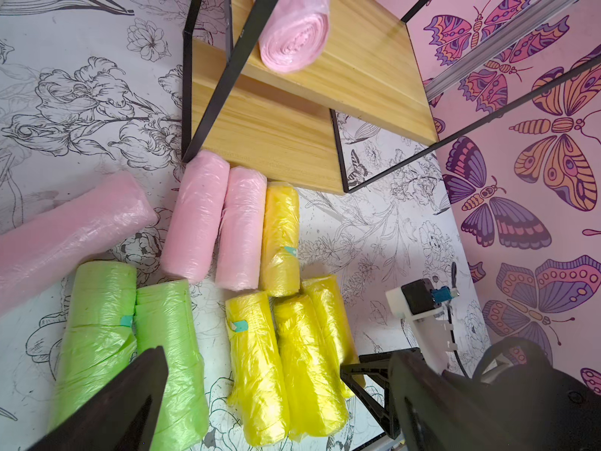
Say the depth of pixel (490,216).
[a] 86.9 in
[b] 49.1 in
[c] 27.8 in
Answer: c
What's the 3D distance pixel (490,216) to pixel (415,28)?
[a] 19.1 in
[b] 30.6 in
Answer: a
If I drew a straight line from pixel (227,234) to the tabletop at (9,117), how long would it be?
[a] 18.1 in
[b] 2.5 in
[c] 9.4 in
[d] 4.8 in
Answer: c
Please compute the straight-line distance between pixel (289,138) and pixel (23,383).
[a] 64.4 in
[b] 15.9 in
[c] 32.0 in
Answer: b
